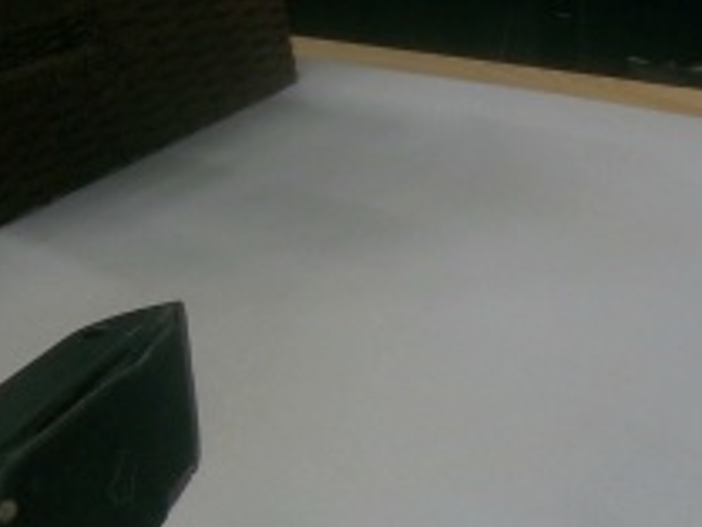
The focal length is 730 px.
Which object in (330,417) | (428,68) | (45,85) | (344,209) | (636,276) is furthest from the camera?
(428,68)

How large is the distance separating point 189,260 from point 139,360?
29.8cm

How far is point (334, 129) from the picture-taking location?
1.604ft

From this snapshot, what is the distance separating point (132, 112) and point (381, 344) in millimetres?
263

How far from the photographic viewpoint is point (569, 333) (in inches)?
10.93

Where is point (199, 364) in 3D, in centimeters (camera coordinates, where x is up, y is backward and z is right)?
(-4.0, -30.3, -5.8)

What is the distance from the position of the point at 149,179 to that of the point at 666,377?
0.326 metres

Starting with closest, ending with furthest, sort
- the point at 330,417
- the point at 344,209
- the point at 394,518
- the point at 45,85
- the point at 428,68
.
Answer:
the point at 394,518 → the point at 330,417 → the point at 344,209 → the point at 45,85 → the point at 428,68

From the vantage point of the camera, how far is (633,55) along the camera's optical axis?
206.8 cm

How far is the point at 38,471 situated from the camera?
0.068 m

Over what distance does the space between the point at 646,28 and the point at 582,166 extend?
189.2cm

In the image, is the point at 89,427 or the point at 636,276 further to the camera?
the point at 636,276

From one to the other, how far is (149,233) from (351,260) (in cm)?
11.7

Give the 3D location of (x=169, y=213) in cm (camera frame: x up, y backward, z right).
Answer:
(2.7, -42.0, -9.5)

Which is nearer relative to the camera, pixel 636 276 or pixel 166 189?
pixel 636 276

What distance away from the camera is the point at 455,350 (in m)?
0.281

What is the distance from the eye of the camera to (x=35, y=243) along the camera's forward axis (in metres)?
0.413

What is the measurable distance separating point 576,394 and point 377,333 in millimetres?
86

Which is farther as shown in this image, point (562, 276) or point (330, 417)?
point (562, 276)

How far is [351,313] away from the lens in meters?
0.315

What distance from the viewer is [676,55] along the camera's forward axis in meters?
2.026

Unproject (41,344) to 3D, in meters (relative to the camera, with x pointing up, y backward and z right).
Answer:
(-0.035, -0.333, -0.128)

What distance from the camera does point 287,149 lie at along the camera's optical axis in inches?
18.54
